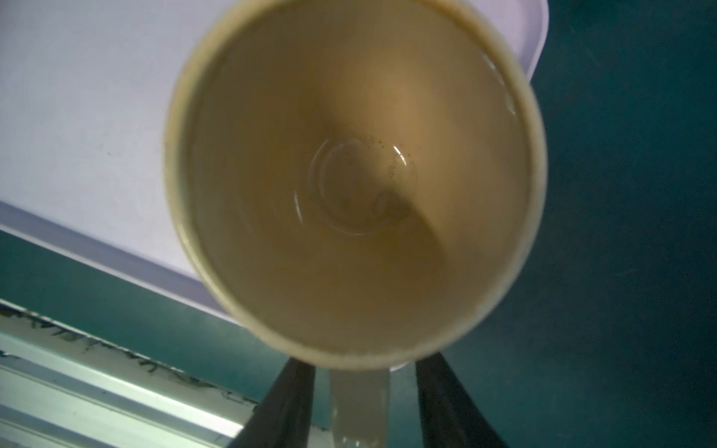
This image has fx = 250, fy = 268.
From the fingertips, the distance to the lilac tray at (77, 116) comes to 192mm.
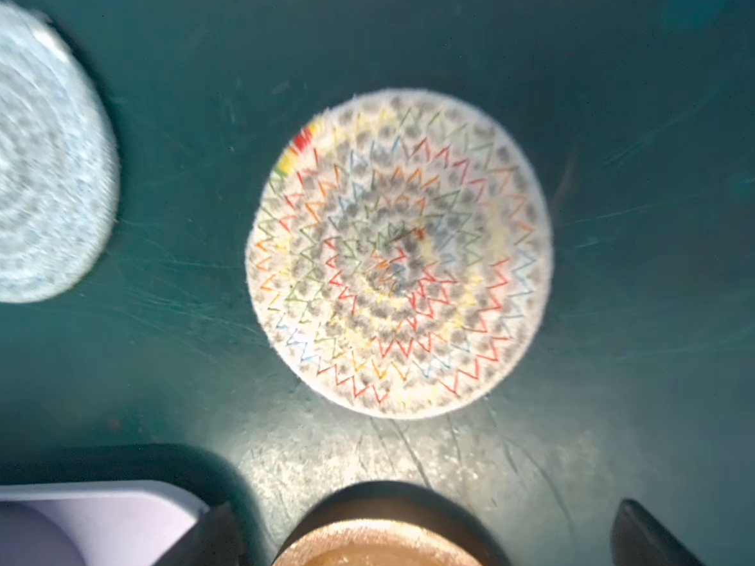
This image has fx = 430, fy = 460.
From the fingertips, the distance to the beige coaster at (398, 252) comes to 84mm.
